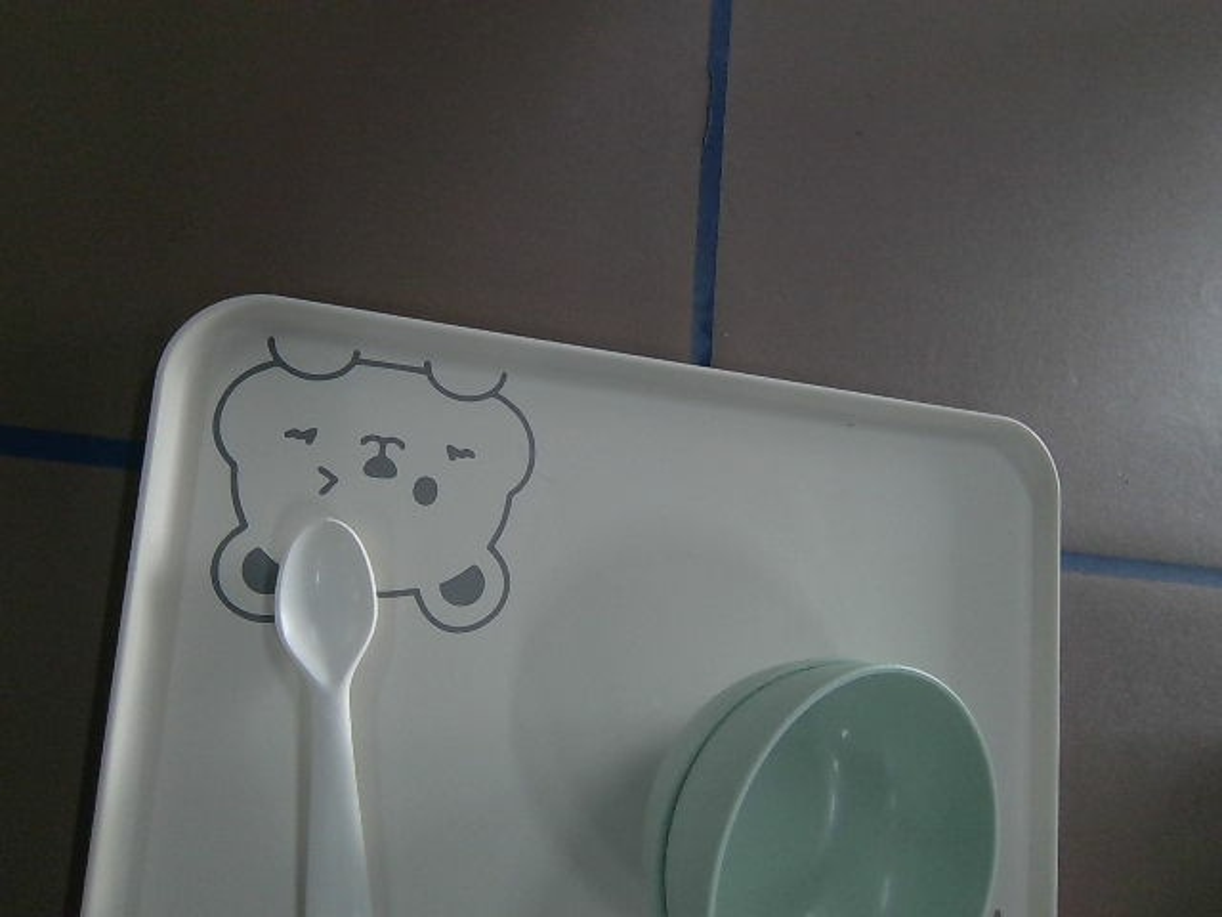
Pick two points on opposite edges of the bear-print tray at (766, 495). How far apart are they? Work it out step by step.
True size ≈ 38.9 cm
Edge pixels: (125, 606), (1057, 613)
Apparent size = sqrt((1057 - 125)^2 + (613 - 606)^2) = 932 px
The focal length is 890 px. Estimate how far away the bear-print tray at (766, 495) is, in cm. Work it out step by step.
Depth = focal length * true size / apparent size = 890 * 38.9 / 932 = 37.1 cm
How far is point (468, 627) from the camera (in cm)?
32.4
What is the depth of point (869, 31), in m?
0.418
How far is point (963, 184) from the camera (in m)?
0.429
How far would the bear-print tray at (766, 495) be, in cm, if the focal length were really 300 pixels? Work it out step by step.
Depth = focal length * true size / apparent size = 300 * 38.9 / 932 = 12.5 cm
